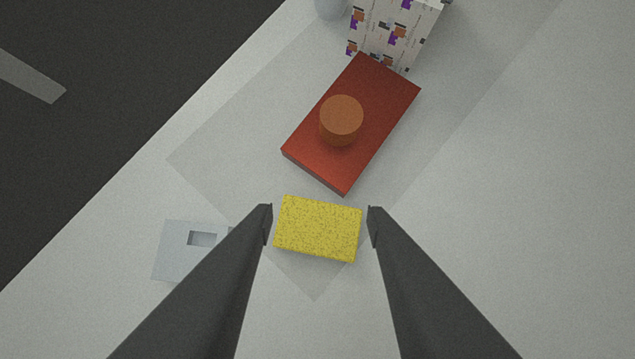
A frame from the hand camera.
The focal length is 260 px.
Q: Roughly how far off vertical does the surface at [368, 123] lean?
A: 90 degrees
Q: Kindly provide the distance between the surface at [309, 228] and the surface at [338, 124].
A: 5 inches
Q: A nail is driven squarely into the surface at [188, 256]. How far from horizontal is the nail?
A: 90 degrees
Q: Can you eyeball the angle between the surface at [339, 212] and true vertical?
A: 90 degrees
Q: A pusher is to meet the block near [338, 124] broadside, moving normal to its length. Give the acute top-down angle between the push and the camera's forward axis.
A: 54 degrees
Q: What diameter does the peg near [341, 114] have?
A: 2 inches
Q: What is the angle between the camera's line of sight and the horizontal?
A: 77 degrees
